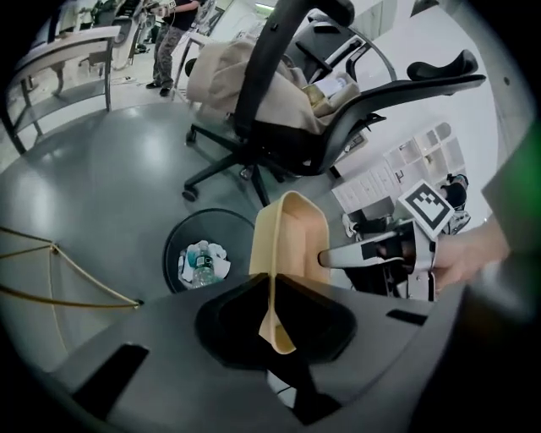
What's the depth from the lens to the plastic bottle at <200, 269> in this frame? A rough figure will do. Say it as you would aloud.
thirty-one centimetres
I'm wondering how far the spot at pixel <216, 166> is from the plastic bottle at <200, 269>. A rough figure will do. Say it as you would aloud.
forty centimetres
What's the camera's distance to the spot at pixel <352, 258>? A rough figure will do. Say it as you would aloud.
twelve centimetres
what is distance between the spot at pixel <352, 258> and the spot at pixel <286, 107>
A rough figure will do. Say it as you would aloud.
thirty-one centimetres
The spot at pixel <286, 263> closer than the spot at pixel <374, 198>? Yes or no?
yes
